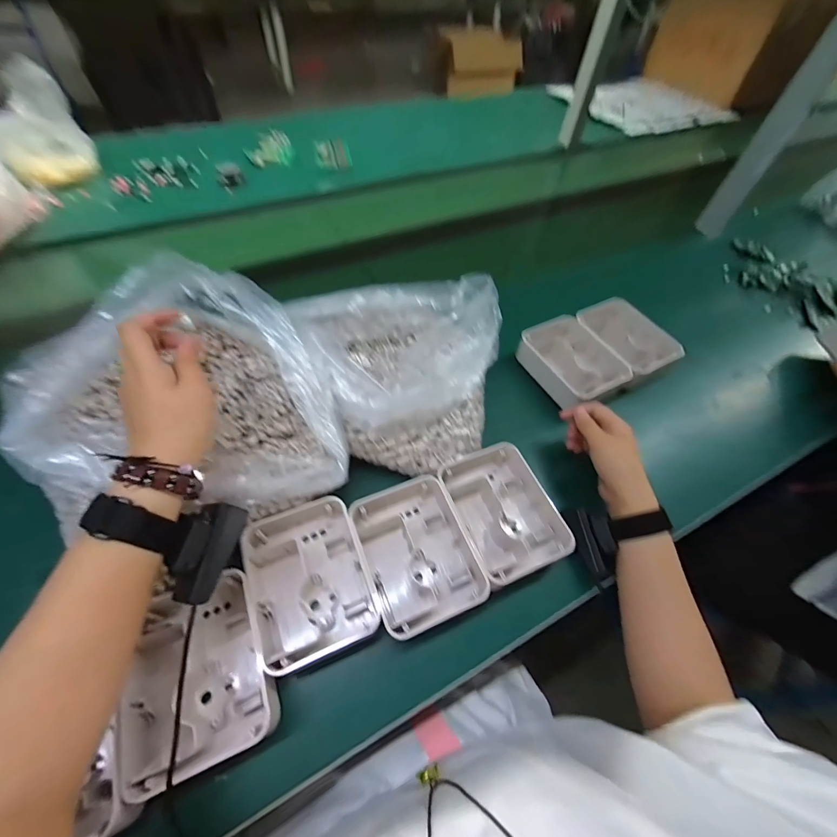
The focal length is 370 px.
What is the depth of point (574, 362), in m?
0.504
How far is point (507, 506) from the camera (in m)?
0.377
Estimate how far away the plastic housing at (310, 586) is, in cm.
34.6
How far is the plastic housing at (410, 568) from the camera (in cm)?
36.7
